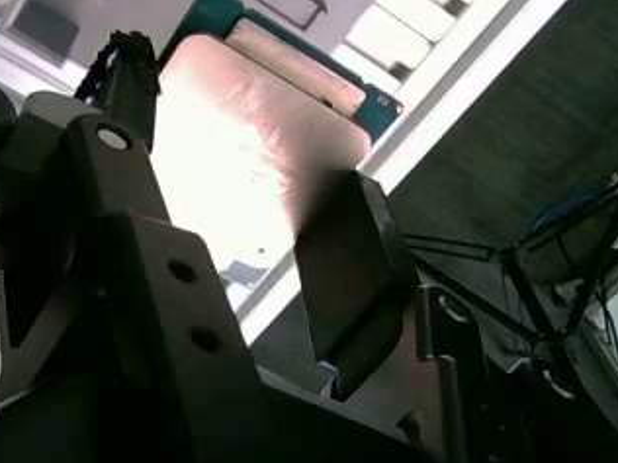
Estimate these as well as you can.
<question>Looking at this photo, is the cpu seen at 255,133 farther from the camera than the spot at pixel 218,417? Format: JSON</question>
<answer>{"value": true}</answer>
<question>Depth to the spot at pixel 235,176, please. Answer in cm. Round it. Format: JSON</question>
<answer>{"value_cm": 15}</answer>
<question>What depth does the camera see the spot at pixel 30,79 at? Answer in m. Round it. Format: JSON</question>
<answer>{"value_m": 0.37}</answer>
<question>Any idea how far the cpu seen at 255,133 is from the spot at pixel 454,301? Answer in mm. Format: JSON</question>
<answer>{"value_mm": 49}</answer>
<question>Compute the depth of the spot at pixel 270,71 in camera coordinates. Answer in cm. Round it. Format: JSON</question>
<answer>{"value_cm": 14}</answer>
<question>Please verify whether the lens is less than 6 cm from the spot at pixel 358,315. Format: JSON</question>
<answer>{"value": false}</answer>
